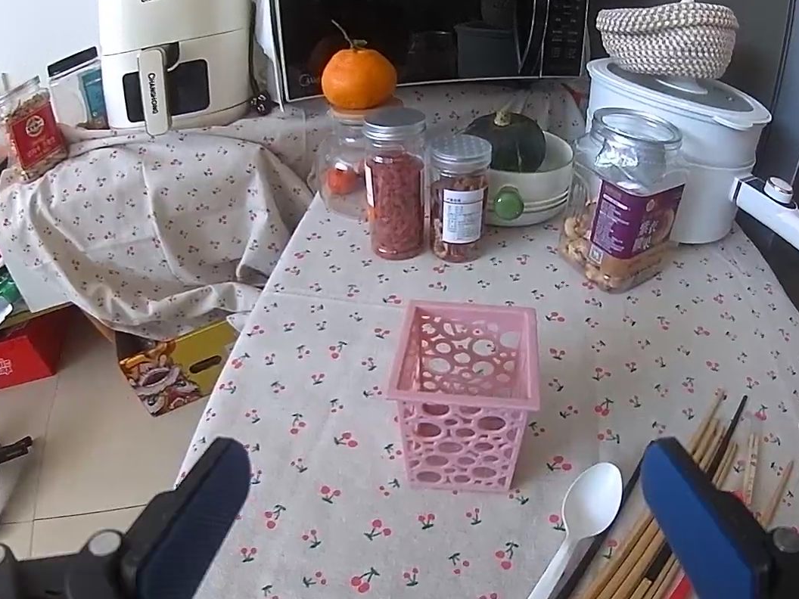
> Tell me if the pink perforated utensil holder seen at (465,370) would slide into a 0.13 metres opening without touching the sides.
Yes
